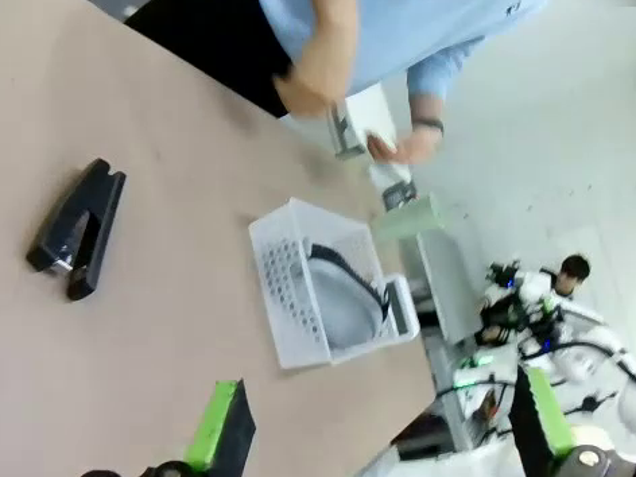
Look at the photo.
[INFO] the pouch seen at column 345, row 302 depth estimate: 0.8 meters
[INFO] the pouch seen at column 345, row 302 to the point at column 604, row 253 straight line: 2.5 meters
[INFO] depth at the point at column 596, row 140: 2.7 meters
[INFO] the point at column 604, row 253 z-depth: 2.6 meters
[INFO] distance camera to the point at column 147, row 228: 0.5 meters
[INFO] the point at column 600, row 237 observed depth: 2.7 meters
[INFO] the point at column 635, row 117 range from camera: 2.6 meters
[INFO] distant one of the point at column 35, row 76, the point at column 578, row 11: the point at column 578, row 11
